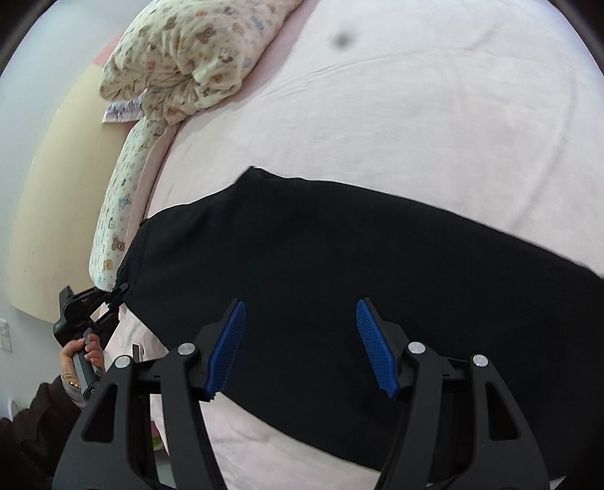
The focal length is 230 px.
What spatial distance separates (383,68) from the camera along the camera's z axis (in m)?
0.225

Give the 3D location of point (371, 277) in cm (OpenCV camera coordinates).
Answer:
(5.4, 2.4, 17.1)

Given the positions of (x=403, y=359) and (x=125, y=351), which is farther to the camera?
(x=125, y=351)

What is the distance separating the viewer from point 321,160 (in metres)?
0.247

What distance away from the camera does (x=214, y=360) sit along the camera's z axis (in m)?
0.074

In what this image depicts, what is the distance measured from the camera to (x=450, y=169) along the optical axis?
0.168 meters

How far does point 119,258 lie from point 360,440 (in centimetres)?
62.8

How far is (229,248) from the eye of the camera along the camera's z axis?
0.259 m

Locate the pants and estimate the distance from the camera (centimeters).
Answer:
(339, 271), 18.8 centimeters

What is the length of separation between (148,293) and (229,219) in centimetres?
19.5

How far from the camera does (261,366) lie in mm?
210

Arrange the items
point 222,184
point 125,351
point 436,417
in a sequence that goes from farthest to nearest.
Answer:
point 125,351
point 222,184
point 436,417

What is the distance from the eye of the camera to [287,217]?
22.1 centimetres

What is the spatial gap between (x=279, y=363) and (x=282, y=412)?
0.053 metres

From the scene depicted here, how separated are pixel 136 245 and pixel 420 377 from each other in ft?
1.489

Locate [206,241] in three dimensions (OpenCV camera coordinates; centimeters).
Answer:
(-12.1, -0.6, 28.0)

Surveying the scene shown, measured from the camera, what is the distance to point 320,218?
0.200 m

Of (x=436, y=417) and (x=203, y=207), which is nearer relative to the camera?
(x=436, y=417)
